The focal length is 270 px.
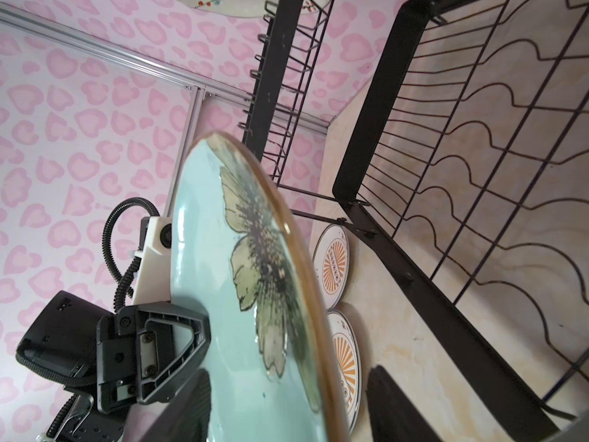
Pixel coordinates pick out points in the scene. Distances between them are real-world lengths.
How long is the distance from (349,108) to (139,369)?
26.72 inches

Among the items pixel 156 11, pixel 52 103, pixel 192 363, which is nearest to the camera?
pixel 192 363

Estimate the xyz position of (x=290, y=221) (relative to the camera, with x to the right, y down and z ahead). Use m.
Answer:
(-0.001, 0.000, 0.078)

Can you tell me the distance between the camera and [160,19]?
0.615 meters

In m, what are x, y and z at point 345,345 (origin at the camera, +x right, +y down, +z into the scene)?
(0.088, 0.203, 0.470)

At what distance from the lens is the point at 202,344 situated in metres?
0.170

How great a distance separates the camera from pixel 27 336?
0.220 metres

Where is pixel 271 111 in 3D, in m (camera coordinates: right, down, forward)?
(-0.021, -0.088, 0.237)

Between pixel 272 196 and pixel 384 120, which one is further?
pixel 384 120

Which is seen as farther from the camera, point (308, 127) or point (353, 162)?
point (308, 127)

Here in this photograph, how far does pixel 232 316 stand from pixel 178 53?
771mm

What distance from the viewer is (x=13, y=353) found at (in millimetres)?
607

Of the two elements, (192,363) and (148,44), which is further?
(148,44)

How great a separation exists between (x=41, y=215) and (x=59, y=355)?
61.7 cm

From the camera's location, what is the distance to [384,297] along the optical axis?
1.344 ft

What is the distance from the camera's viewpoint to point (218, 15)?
0.581 m

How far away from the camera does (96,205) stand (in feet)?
2.265

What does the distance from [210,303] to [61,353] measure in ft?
0.584

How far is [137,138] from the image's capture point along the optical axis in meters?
0.734

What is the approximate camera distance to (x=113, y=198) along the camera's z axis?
704mm

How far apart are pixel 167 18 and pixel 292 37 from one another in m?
0.572

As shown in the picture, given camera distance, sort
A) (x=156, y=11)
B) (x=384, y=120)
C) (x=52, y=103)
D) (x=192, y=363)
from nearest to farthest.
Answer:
(x=192, y=363) → (x=384, y=120) → (x=156, y=11) → (x=52, y=103)

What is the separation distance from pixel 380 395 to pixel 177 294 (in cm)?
16.8
